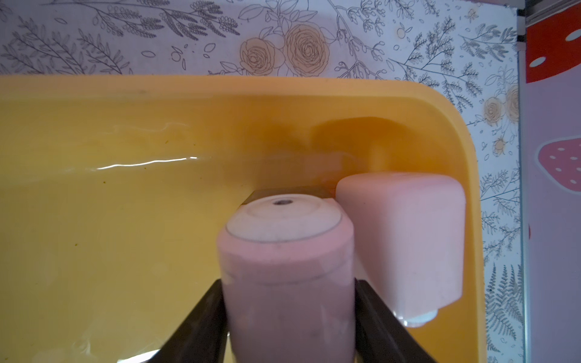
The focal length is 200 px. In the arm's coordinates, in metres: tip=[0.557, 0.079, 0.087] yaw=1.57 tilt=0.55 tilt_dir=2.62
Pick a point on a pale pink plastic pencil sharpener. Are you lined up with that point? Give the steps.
Pale pink plastic pencil sharpener: at (285, 267)
Where the gripper would land: (263, 247)
Error right in the image ≈ -0.010 m, ignoring height (the point only appears right of the landing spot because of the viewpoint)
Error up in the image ≈ 0.025 m, ignoring height (the point only appears below the landing spot because of the viewpoint)
Image right, in the arm's axes = (cos(yaw), sin(yaw)) = (cos(1.57), sin(1.57)) = (0.001, 1.000)
Image up, in the arm's axes = (-sin(yaw), cos(yaw)) = (-1.000, 0.001)
Move = error right × image right + error up × image up = -0.010 × (0.001, 1.000) + 0.025 × (-1.000, 0.001) = (-0.025, -0.010) m
New position = tip + move = (0.557, 0.079) + (-0.025, -0.010) = (0.532, 0.069) m
Distance to move = √((-0.025)² + (-0.010)²) = 0.027 m
Lined up (within 0.02 m)? 0.027 ≥ 0.02, so no
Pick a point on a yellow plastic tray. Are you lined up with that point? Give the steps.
Yellow plastic tray: at (188, 84)
Where the gripper would land: (263, 247)
Error right in the image ≈ -0.042 m
Error up in the image ≈ 0.084 m
Image right, in the arm's axes = (cos(yaw), sin(yaw)) = (cos(1.57), sin(1.57)) = (0.001, 1.000)
Image up, in the arm's axes = (-sin(yaw), cos(yaw)) = (-1.000, 0.001)
Move = error right × image right + error up × image up = -0.042 × (0.001, 1.000) + 0.084 × (-1.000, 0.001) = (-0.084, -0.042) m
New position = tip + move = (0.557, 0.079) + (-0.084, -0.042) = (0.473, 0.037) m
Distance to move = √((-0.084)² + (-0.042)²) = 0.094 m
Lined up (within 0.02 m)? 0.094 ≥ 0.02, so no
